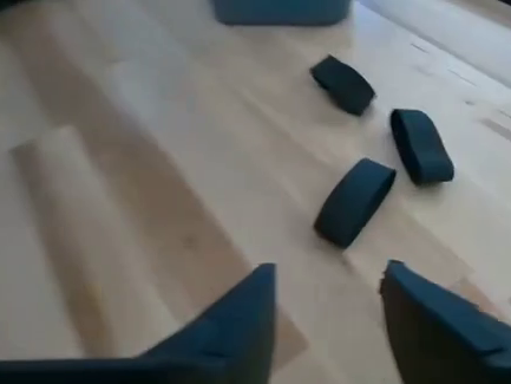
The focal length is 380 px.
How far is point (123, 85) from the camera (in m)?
0.30
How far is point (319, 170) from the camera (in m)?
0.24
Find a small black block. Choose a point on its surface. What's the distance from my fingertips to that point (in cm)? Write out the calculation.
Where the fingertips would meet: at (333, 279), depth ≈ 10.9 cm
Small black block: at (349, 89), depth ≈ 25.4 cm
Forward = object depth - fingertip depth = 25.4 - 10.9 = 14.5 cm
Right of the fingertips ≈ 2.5 cm
Down from the fingertips ≈ -10.1 cm
Total distance = √(forward² + right² + down²) = √(14.5² + 2.5² + (-10.1)²) = 17.8 cm
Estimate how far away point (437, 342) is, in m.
0.07
